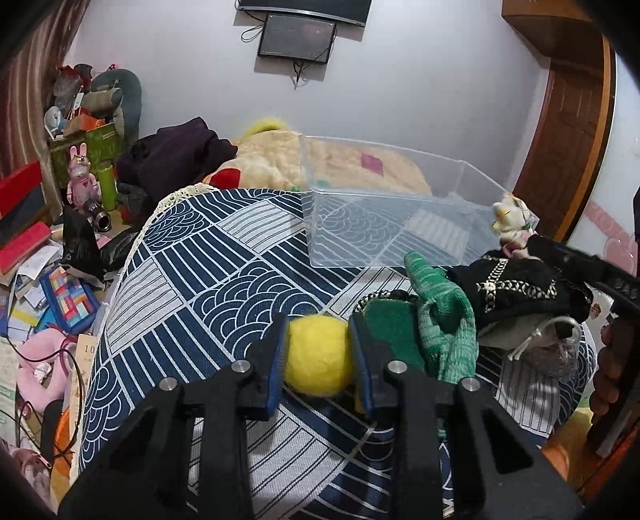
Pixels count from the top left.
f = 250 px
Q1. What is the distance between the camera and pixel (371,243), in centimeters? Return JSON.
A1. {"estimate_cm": 19.1}

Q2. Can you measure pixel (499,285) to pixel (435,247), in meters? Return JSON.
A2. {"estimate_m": 0.085}

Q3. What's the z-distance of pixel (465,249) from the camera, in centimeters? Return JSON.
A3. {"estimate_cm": 21.2}

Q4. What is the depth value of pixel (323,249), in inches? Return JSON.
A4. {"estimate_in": 7.5}

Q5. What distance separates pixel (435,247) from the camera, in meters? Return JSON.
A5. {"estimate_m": 0.204}

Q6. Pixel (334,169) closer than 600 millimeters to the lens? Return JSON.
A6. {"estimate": true}

